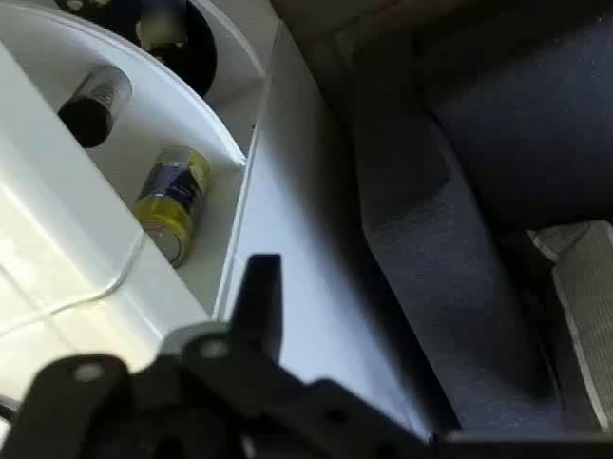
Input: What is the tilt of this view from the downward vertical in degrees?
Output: 33 degrees.
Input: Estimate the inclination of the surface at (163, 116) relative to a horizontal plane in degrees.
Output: 9 degrees.
